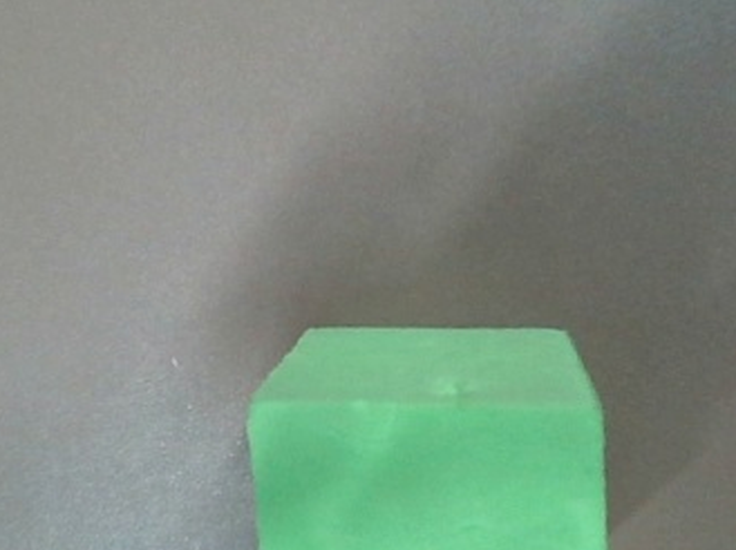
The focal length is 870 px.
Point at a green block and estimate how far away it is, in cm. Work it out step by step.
Pixel: (428, 461)
Opposite edges: (260, 529), (605, 529)
Size in the image = 605 - 260 = 345 px
True size ~ 5.8 cm
Depth = focal length * true size / size in the image = 870 * 5.8 / 345 = 14.6 cm
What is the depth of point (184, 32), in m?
0.20
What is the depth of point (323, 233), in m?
0.20
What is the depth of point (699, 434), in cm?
20.0
